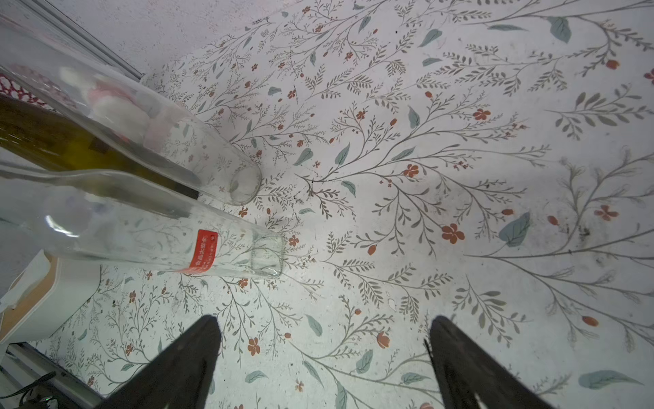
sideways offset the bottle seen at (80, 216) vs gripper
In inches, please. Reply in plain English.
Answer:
For the fingers to line up with the bottle seen at (80, 216), the hand should shift 5.9 inches to the left.
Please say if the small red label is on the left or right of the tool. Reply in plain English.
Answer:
From the hand's current position, the small red label is to the left.
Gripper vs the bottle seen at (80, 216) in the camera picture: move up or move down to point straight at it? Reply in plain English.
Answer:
To be aimed dead at the bottle seen at (80, 216), I should move in my camera view up.
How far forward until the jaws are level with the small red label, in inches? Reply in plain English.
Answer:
The forward offset of the small red label from the gripper's fingertips along the gripper's pointing direction is 4.0 inches.
